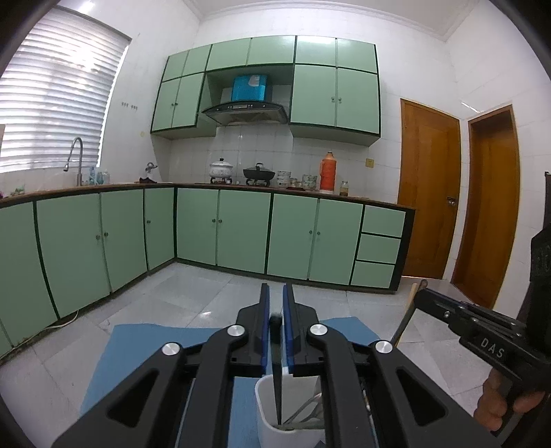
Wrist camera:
Input: What's the range from the camera to pixel (208, 74)?
Output: Approx. 1.64 m.
Input: Give the 3D distance separating pixel (105, 263) and pixel (237, 265).
Output: Approx. 1.12 m.
Input: Looking at this photo, what's the depth of pixel (237, 265)?
Output: Approx. 1.85 m.
Input: Let me know the depth of pixel (261, 170).
Output: Approx. 1.80 m.
Input: Say how far pixel (191, 304) is from pixel (208, 153).
Output: Approx. 1.69 m.
Input: Tell me how far into the scene pixel (208, 153) sits, measured from the camera.
Output: Approx. 2.21 m.
